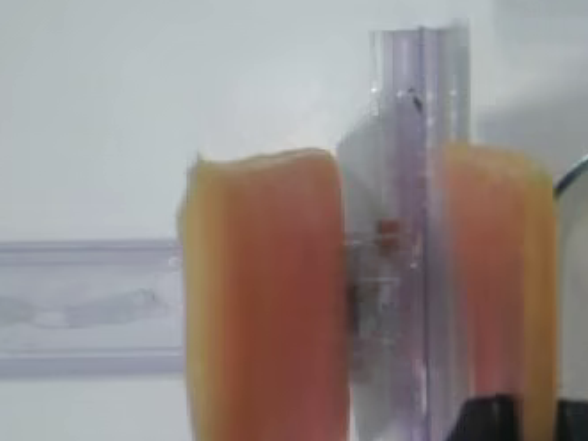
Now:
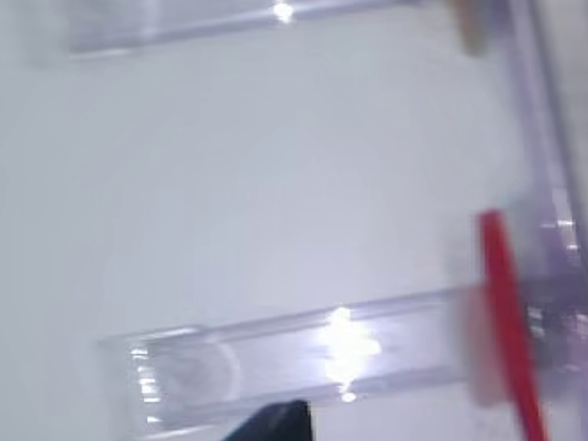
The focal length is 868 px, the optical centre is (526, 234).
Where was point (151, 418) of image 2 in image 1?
out of view
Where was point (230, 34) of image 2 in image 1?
[1, 371]
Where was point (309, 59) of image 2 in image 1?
[112, 417]
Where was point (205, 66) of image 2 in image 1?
out of view
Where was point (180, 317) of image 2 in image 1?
out of view
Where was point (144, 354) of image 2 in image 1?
out of view
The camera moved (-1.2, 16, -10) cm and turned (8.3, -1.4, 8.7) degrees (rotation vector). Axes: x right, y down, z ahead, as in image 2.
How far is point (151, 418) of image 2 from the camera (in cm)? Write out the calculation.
Match in image 1: out of view, so can't triangulate
Depth by eye ≈ 32.4 cm
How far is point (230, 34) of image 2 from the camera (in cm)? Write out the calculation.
Match in image 1: (1, 371)
Lens distortion: too large to triangulate
Depth by eye ≈ 32.0 cm
